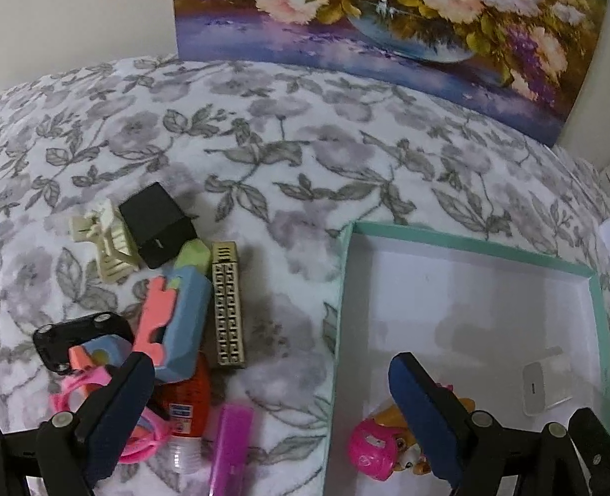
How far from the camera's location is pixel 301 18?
309 millimetres

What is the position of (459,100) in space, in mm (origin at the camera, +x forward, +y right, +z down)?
(360, 223, -210)

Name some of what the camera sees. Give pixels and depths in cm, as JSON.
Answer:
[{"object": "cream plastic hair clip", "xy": [106, 242], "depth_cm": 17.4}, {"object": "pink puppy figurine", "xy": [381, 447], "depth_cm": 12.7}, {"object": "small black toy car", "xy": [79, 337], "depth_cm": 14.5}, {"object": "purple plastic lighter", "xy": [229, 465], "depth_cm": 13.9}, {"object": "flowered bedspread", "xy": [271, 167], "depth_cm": 25.9}, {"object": "black cube-shaped adapter", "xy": [156, 225], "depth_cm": 18.9}]

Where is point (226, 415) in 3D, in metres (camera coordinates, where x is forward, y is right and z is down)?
(0.153, -0.043, 0.096)

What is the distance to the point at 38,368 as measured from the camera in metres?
0.150

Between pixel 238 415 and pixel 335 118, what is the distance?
285 mm

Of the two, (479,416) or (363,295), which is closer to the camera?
(479,416)

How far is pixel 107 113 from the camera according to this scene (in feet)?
0.955

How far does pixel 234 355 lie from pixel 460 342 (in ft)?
0.523

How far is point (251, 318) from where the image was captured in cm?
19.4

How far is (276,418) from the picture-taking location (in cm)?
16.5

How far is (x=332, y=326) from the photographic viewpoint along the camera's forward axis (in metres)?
0.198

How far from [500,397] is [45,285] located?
0.372m

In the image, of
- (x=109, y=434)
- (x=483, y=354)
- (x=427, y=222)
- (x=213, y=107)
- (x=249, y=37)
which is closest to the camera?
(x=109, y=434)

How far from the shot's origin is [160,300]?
0.533ft

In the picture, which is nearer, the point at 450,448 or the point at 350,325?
the point at 450,448

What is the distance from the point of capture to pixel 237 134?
277 mm

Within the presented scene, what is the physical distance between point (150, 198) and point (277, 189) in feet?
0.332
